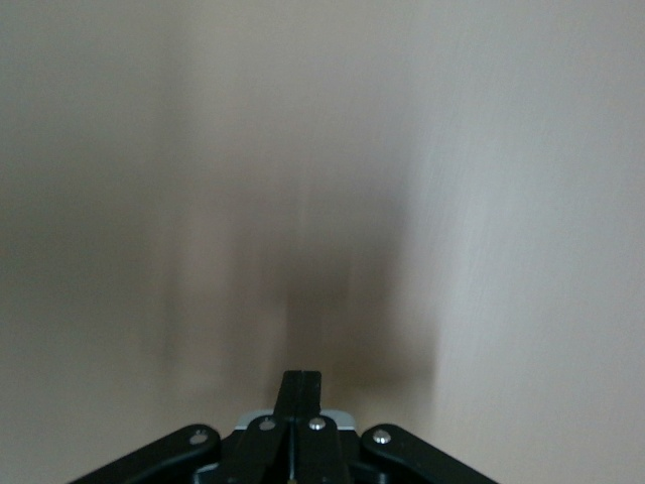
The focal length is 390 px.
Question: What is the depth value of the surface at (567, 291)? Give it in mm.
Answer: Estimated at 141mm.

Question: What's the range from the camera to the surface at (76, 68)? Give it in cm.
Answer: Estimated at 15.7cm.

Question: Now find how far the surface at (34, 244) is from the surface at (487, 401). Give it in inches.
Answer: It comes to 7.6in.

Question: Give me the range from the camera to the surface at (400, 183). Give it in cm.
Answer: 14.5cm.

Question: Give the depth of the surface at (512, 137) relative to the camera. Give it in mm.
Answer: Roughly 140mm.

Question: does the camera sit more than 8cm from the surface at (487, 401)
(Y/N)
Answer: Y

